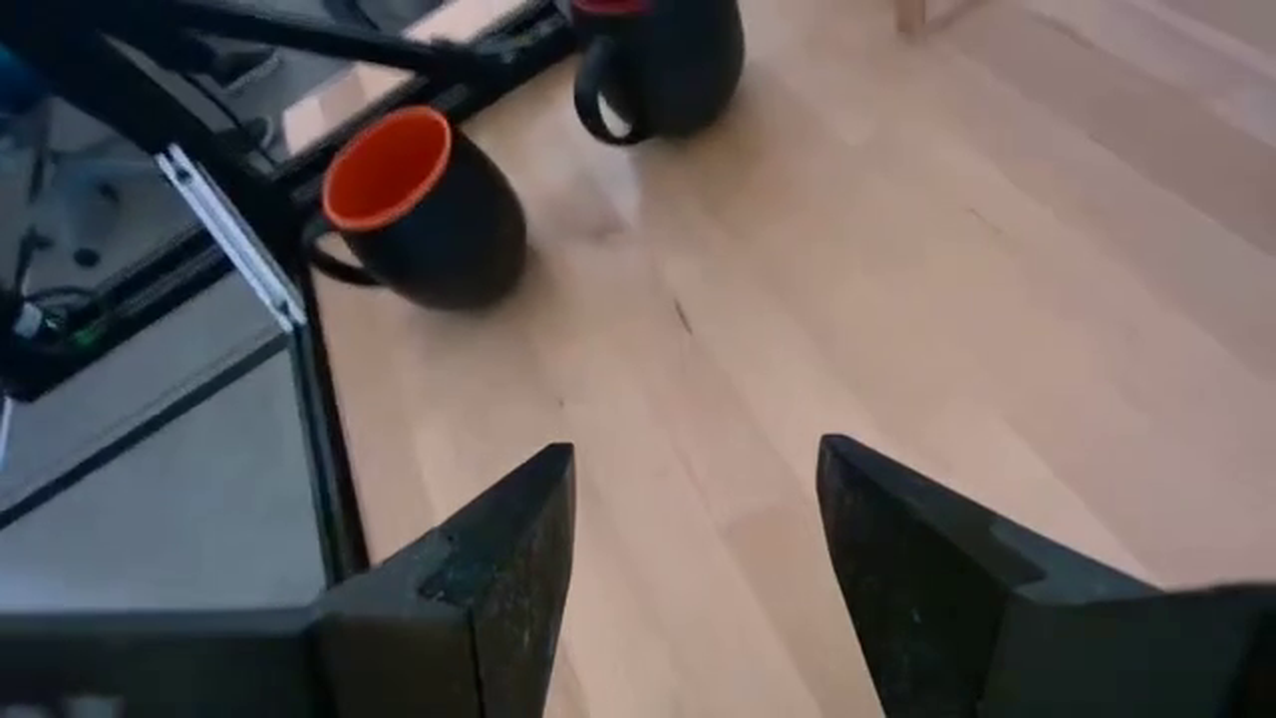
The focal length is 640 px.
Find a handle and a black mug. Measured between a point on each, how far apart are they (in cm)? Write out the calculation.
Handle: at (601, 56), depth: about 37.6 cm
Black mug: at (423, 210), depth: about 34.7 cm
Offset in the image plane: about 13.6 cm
Depth offset = 37.6 - 34.7 = 2.9 cm
Distance = sqrt(offset in the image plane^2 + depth offset^2) = sqrt(13.6^2 + 2.9^2) = 13.9 cm
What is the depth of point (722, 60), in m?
0.396
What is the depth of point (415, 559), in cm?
6.4
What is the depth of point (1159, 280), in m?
0.297
